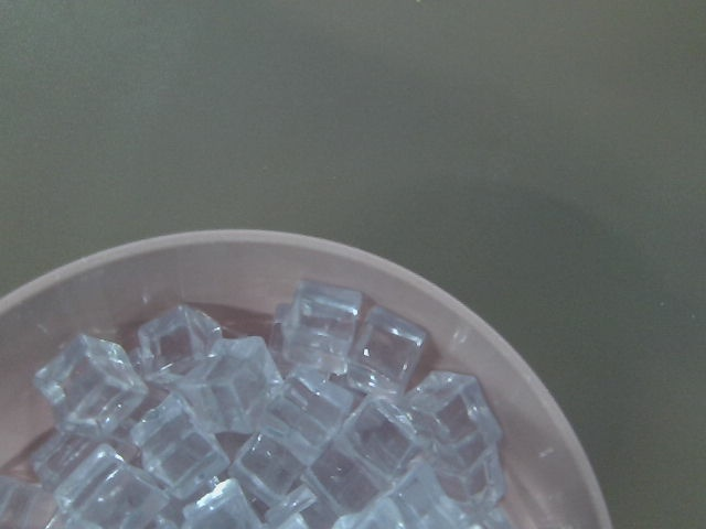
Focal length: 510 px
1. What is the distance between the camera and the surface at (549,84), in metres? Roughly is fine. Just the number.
0.27
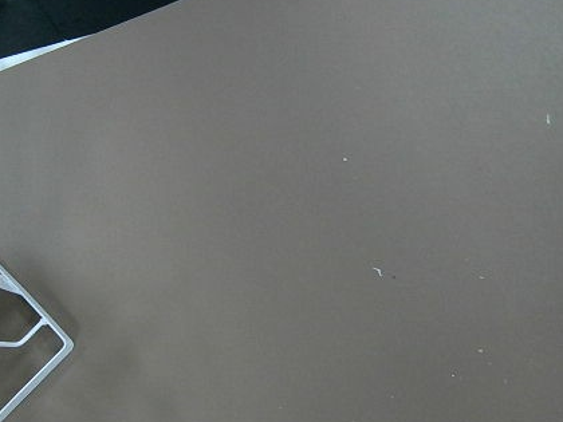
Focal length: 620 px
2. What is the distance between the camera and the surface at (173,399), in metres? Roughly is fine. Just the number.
0.42
